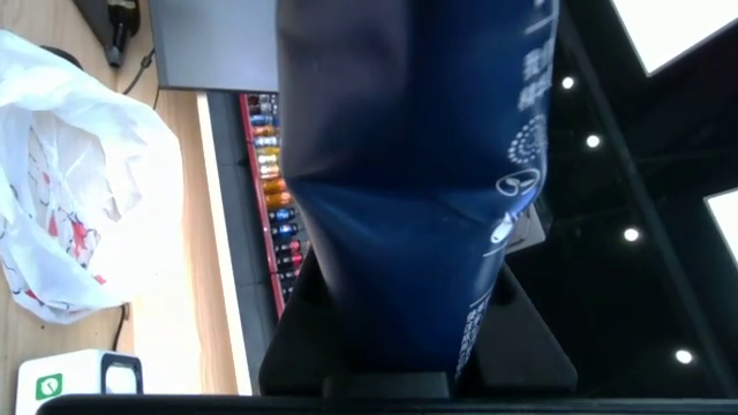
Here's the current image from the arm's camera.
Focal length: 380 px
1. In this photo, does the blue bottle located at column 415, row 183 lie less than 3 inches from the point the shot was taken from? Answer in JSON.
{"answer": true}
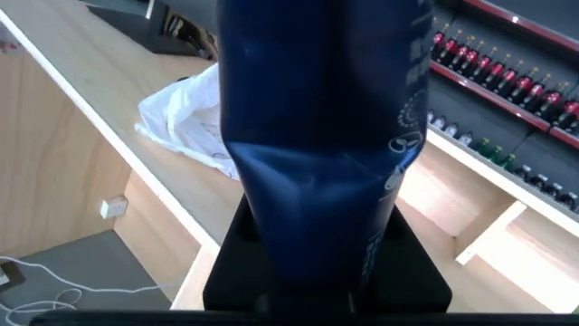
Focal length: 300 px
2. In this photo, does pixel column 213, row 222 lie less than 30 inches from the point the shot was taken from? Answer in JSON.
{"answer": true}
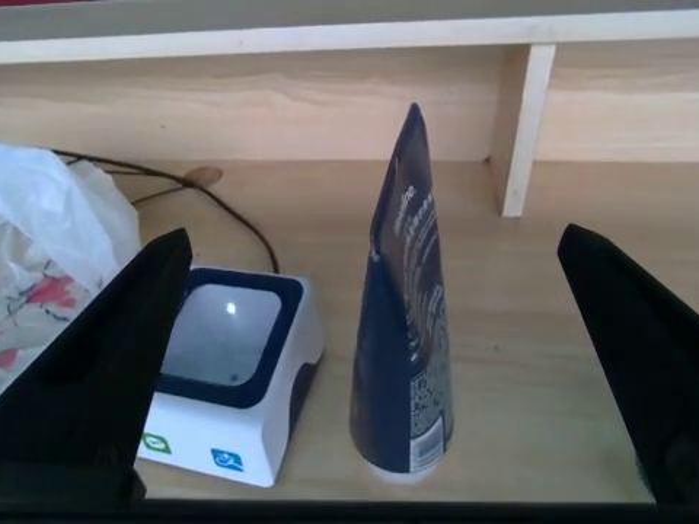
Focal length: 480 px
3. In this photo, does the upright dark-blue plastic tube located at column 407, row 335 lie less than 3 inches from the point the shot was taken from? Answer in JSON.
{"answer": false}
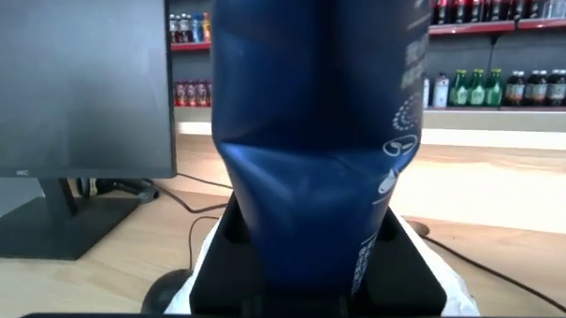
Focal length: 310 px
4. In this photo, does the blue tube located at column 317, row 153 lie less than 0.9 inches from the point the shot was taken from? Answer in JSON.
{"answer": false}
